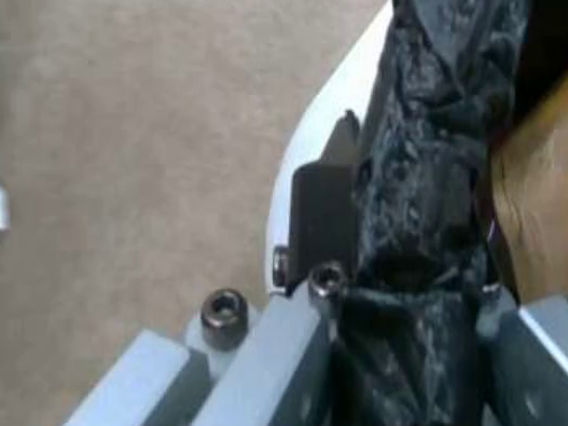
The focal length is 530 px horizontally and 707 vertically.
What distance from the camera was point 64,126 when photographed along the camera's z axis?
0.512 metres

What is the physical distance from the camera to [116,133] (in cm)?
52.6

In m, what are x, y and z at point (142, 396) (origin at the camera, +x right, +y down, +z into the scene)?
(-0.020, 0.020, 0.080)

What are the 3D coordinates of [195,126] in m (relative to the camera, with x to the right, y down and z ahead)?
(-0.090, -0.068, 0.555)

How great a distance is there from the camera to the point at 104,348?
18.14 inches

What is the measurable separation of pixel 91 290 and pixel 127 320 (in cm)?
3.7

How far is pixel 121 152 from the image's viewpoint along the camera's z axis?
0.521 m

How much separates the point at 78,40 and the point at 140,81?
0.227 ft

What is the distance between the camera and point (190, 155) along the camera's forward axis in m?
0.542

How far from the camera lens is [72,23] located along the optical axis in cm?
55.0

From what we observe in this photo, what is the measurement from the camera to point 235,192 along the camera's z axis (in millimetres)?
544

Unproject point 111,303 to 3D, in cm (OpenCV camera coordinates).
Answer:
(-14.7, 5.7, 47.4)

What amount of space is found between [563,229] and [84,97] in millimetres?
473

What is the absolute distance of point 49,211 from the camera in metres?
0.483

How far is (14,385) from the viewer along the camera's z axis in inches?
17.04
